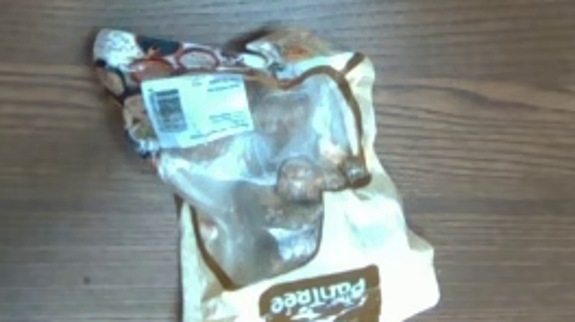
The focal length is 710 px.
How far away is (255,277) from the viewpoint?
0.383 metres

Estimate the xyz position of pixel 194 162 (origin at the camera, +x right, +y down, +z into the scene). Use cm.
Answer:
(-4.7, 0.0, 36.7)

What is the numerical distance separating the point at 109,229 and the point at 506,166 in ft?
0.780

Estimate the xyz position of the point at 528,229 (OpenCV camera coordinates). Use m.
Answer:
(0.152, 0.043, 0.448)

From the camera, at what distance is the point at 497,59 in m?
0.422

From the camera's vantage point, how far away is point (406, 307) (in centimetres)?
42.4

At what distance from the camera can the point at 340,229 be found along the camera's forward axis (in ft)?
1.247

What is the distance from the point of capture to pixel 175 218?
15.77 inches

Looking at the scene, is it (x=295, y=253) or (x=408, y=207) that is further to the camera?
(x=408, y=207)

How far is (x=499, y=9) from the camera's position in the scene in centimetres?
41.6

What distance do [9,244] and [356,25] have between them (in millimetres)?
222

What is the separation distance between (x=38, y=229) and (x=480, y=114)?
261 millimetres

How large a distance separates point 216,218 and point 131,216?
51mm

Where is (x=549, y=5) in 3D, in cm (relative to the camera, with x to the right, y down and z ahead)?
(16.2, -9.6, 42.2)

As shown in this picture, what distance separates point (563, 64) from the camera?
1.415 feet

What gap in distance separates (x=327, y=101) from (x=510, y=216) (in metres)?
0.153

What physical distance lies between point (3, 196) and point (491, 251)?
28.6cm

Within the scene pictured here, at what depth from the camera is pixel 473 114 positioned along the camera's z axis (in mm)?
425

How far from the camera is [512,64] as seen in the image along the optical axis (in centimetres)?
42.4
